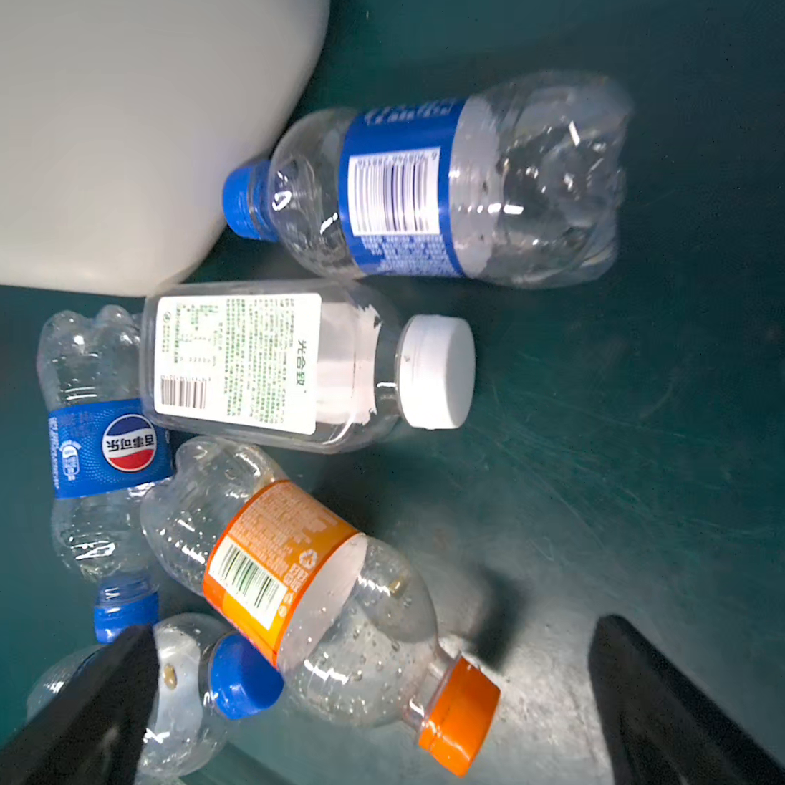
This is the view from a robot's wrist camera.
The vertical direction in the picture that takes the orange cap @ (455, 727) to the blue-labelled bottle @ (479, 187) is up.
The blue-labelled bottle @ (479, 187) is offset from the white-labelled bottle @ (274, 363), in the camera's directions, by 0.071 m right, 0.049 m up and 0.056 m back.
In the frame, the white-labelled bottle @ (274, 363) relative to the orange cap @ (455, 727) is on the left.
